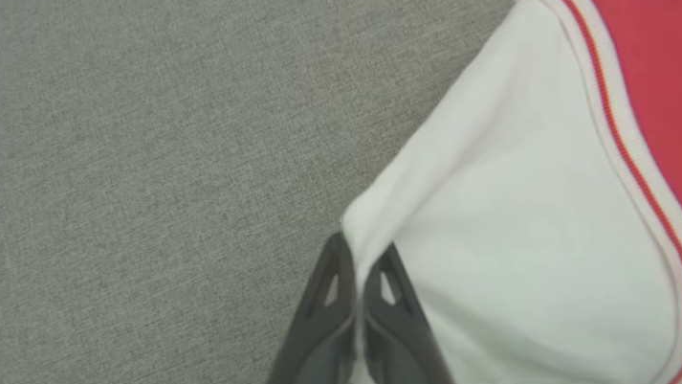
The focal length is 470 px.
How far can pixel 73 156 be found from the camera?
0.718 feet

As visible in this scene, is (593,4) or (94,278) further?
(94,278)

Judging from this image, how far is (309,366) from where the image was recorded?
0.226 ft

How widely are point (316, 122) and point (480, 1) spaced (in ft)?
0.304

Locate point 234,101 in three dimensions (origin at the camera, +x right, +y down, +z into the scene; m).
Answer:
(-0.048, -0.041, 0.215)

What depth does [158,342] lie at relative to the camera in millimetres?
190

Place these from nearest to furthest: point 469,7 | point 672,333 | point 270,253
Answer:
1. point 672,333
2. point 270,253
3. point 469,7

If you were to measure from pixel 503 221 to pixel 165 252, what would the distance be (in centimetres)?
13.9

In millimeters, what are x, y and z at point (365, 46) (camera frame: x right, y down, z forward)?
(11, -66, 214)

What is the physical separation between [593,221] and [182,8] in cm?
20.9

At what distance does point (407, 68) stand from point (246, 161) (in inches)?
3.23

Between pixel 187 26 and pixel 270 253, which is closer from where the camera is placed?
pixel 270 253

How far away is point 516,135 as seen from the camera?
14.4cm

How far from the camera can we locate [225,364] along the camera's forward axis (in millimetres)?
184

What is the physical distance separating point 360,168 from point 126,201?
10.6 centimetres

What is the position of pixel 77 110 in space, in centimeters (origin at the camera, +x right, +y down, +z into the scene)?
(-12.7, -3.9, 22.6)

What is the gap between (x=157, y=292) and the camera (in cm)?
19.5

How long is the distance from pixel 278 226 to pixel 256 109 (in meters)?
0.055

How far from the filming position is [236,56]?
22.2 cm

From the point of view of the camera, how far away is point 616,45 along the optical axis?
0.153 m

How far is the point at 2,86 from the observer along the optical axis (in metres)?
0.240

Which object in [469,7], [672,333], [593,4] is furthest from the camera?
[469,7]

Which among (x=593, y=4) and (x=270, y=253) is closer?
(x=593, y=4)
